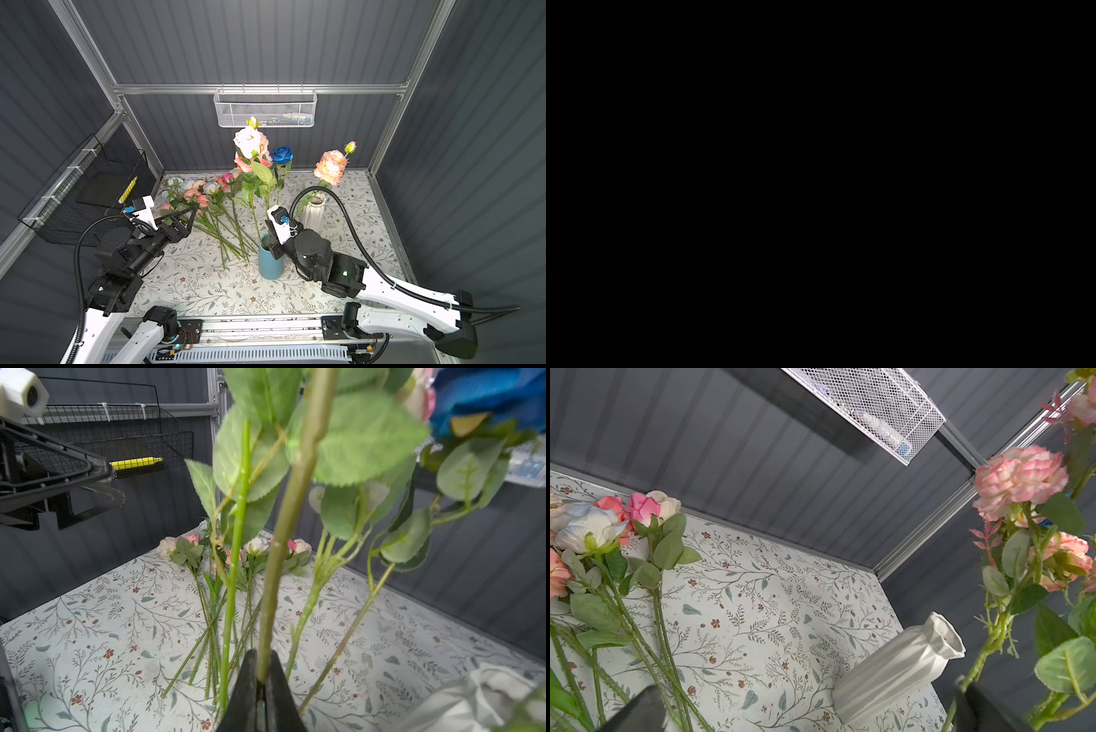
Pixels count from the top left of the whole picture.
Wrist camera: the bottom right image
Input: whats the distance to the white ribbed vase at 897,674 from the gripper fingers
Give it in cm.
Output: The gap is 43.3 centimetres.
